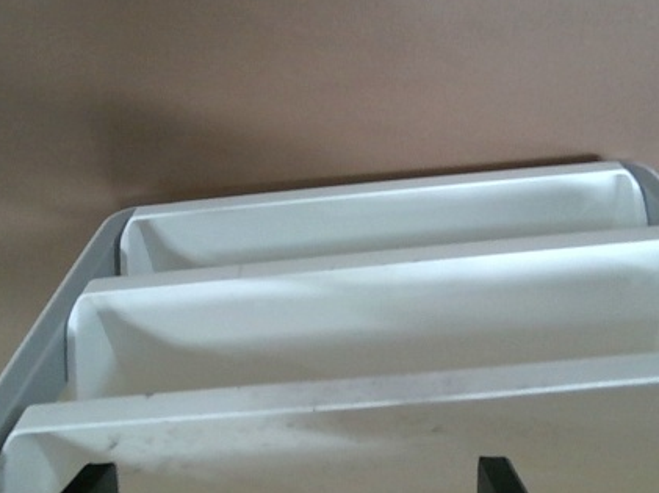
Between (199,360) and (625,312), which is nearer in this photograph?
(625,312)

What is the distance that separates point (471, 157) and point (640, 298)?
0.109 metres

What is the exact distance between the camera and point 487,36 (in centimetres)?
27.7

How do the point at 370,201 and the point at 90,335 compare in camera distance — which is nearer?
the point at 90,335

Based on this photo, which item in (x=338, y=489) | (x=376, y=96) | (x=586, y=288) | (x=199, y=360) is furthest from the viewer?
(x=376, y=96)

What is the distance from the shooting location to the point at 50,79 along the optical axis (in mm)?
289

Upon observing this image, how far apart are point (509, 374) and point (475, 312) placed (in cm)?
6.2

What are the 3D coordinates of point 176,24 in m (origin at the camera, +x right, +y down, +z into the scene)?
(-0.070, -0.101, 0.275)

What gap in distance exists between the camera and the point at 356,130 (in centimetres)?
30.4

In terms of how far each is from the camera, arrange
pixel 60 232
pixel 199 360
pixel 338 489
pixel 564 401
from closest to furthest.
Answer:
pixel 564 401 < pixel 338 489 < pixel 199 360 < pixel 60 232

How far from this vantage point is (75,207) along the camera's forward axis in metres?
0.329

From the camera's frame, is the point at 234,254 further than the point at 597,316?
Yes

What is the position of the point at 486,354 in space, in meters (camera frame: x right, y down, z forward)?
(0.066, 0.045, 0.254)

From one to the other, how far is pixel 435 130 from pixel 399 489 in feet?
0.571

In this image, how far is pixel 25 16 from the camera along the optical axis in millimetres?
273

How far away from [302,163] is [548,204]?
12.4 cm

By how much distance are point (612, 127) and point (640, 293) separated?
3.96 inches

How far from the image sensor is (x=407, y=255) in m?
0.247

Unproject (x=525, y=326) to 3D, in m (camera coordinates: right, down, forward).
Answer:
(0.081, 0.033, 0.248)

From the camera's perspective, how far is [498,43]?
0.915 ft

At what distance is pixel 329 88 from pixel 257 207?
0.068 m

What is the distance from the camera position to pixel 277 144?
0.308 m

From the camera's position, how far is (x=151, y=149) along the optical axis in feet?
1.016
